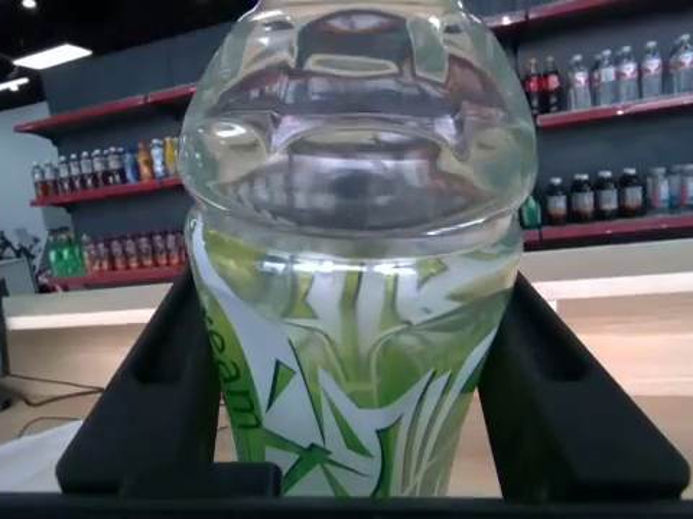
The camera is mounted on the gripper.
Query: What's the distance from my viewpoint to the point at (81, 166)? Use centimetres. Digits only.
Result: 195.2
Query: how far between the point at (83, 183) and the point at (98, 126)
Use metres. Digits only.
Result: 0.310
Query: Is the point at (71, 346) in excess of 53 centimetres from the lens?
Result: Yep.
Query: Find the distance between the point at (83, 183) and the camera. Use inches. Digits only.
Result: 77.6
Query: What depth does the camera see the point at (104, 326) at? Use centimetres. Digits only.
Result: 71.1
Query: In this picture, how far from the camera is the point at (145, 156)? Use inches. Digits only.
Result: 78.0
